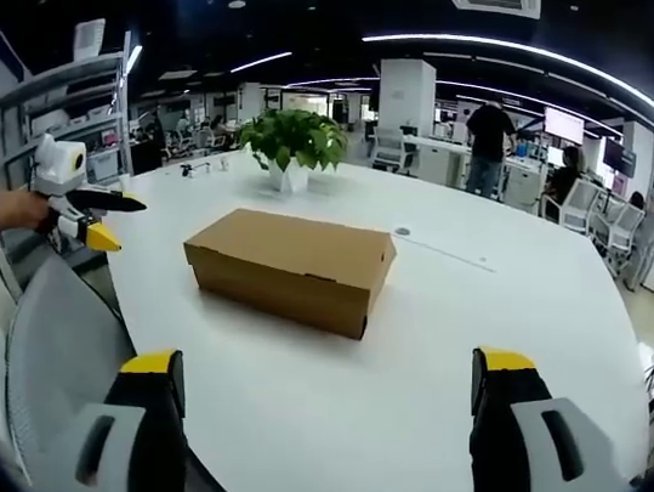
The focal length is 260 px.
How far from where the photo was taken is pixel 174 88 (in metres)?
4.878

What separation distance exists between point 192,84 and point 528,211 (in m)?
7.670

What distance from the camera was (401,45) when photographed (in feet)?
12.698

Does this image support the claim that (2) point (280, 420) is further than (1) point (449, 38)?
No

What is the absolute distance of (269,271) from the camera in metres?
0.321

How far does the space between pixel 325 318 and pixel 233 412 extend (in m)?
0.169

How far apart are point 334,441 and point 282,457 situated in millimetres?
55

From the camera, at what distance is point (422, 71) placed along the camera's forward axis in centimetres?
436.5

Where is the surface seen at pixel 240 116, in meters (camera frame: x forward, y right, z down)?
(5.580, -2.167, -3.258)

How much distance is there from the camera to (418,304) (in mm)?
389

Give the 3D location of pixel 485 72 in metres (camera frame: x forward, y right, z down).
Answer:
(3.991, 3.658, -3.955)

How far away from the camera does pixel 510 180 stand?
2.334 m

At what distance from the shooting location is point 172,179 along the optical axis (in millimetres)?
1134

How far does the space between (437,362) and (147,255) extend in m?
0.615

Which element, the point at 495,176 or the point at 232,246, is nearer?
the point at 232,246

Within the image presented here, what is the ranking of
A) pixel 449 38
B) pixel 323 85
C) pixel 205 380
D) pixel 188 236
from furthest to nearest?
pixel 323 85, pixel 449 38, pixel 188 236, pixel 205 380

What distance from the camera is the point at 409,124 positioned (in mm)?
5004

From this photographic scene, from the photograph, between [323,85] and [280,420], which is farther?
[323,85]

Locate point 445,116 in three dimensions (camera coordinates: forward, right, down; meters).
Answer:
(5.448, 3.062, -3.322)

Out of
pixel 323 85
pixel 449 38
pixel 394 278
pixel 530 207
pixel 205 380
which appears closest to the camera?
pixel 205 380

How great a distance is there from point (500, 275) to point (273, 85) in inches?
270.98

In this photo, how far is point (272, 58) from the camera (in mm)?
4562

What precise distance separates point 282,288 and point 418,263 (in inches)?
11.63
